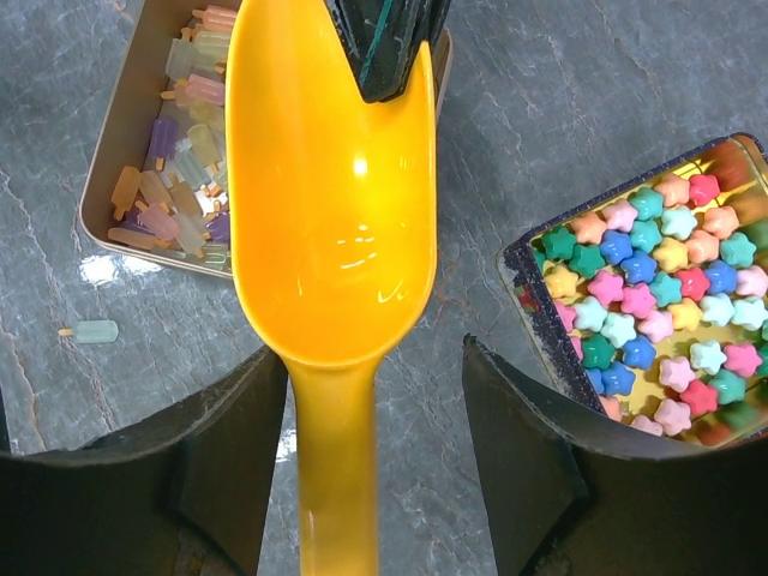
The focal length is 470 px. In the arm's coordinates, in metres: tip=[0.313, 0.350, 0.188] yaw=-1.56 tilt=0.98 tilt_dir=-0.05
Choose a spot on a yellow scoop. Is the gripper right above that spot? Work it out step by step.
Yellow scoop: pixel (334, 243)
Where the gripper would land: (376, 354)
Offset right in the image ≈ -0.014 m
Offset up in the image ≈ 0.036 m
Image right, in the arm's axes = (cos(yaw), sin(yaw)) = (cos(-1.56), sin(-1.56)) = (0.011, -1.000)
Image up, in the arm's axes = (-sin(yaw), cos(yaw)) = (1.000, 0.011)
Move = offset right * image right + offset up * image up = -0.014 * (0.011, -1.000) + 0.036 * (1.000, 0.011) = (0.036, 0.014) m
New position = tip + move = (0.313, 0.350) + (0.036, 0.014) = (0.349, 0.364) m
Distance to move = sqrt(0.036^2 + 0.014^2) = 0.039 m
Lined up (within 0.02 m)? 0.039 >= 0.02, so no
